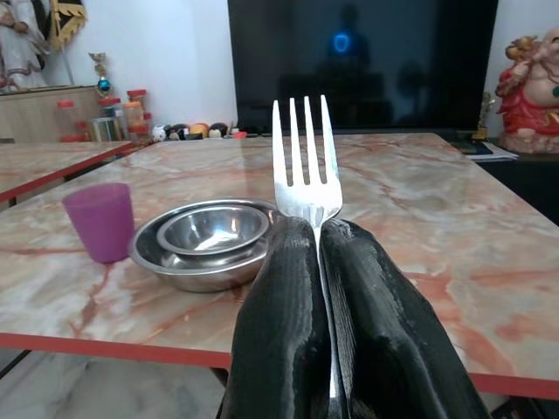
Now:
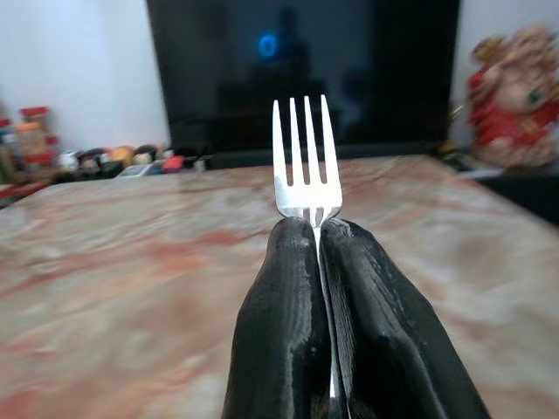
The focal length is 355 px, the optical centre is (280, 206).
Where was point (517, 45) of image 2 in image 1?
[546, 45]
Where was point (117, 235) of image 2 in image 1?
[209, 165]
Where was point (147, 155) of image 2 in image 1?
[218, 131]
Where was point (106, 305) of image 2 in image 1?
[209, 189]
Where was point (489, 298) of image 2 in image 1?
[416, 194]
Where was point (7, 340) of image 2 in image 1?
[164, 197]
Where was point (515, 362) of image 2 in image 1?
[410, 211]
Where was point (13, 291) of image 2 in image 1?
[158, 183]
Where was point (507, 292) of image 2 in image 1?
[429, 193]
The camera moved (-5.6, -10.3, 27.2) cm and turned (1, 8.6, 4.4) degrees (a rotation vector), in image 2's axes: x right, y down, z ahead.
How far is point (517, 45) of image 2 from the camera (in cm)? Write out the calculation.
In image 1: (546, 45)
Lens distortion: small
Corrected for the turn = (546, 45) rotated by (-1, -8.6, -4.4) degrees = (458, 50)
Parallax in x = 458 - 517 = -59 px
Pixels from centre = 458 - 280 = 178 px
Depth = (focal length * move right - pixels from centre * move ahead) / parallax = (355 * (-5.6) - 178 * 27.2) / (-59) = (-1988 - 4841.6) / (-59) = -6829.6 / (-59) = 115.8 cm
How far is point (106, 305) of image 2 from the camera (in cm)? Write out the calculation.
In image 1: (209, 189)
Lens distortion: small
Corrected for the turn = (209, 189) rotated by (-1, -8.6, -4.4) degrees = (151, 202)
Parallax in y = 202 - 305 = -103 px
Pixels from centre = 202 - 206 = -4 px
Depth = (focal length * move down - pixels from centre * move ahead) / parallax = (355 * (-10.3) - (-4) * 27.2) / (-103) = (-3656.5 - (-108.8)) / (-103) = -3547.7 / (-103) = 34.4 cm
